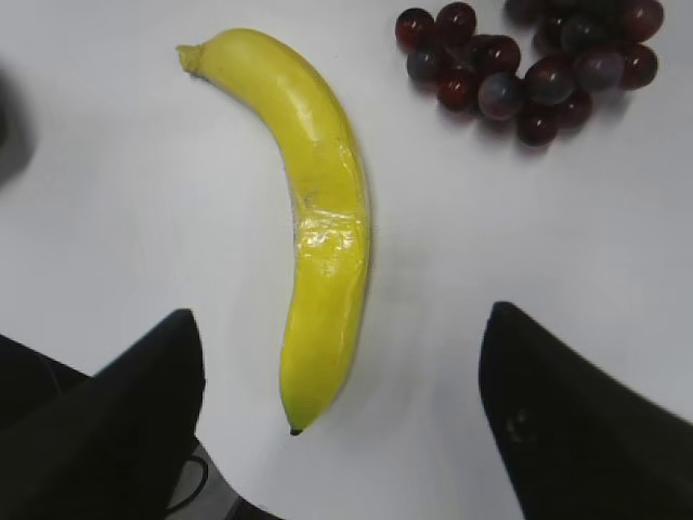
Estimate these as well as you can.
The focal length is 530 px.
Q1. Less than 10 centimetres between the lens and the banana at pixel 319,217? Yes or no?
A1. no

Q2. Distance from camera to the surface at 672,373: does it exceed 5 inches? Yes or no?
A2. yes

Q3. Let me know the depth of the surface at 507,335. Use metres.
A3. 0.105 metres

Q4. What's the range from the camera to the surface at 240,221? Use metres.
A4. 0.254 metres

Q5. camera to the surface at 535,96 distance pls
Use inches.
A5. 8.1 inches

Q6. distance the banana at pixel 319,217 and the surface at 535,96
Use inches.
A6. 3.8 inches

